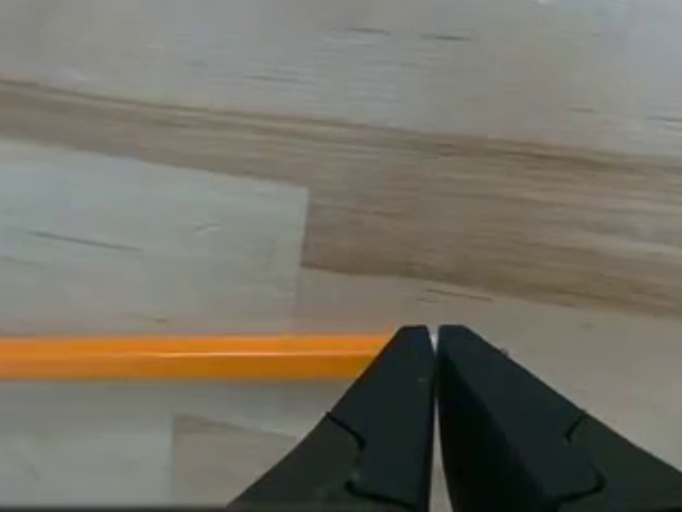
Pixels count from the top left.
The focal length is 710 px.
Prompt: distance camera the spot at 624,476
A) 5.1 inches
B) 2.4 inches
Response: B) 2.4 inches

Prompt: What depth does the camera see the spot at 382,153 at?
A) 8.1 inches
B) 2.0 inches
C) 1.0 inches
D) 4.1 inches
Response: D) 4.1 inches

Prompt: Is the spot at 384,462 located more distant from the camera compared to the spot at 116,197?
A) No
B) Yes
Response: A) No

